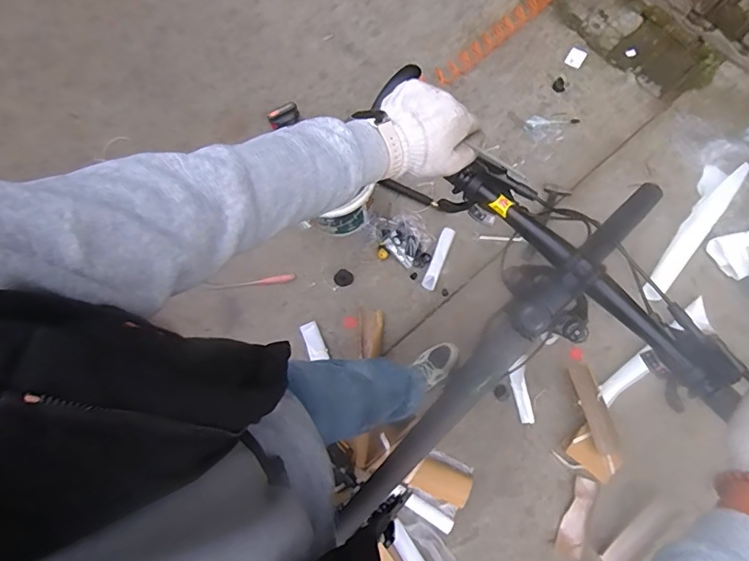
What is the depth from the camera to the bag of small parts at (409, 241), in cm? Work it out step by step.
Opposite edges: (406, 213), (406, 269)
Real size across the line of sight ≈ 18.2 cm
Size in pixels = 269 − 213 = 56 px
Focal length ≈ 510 px
Distance = focal length × real size ÷ size in pixels = 510 × 18.2 ÷ 56 = 165.8 cm
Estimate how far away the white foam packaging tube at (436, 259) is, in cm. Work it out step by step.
Opposite edges: (449, 228), (426, 289)
Real size across the line of sight ≈ 21.4 cm
Size in pixels = √((449 − 426)² + (289 − 228)²) = 65 px
Distance = focal length × real size ÷ size in pixels = 510 × 21.4 ÷ 65 = 167.9 cm
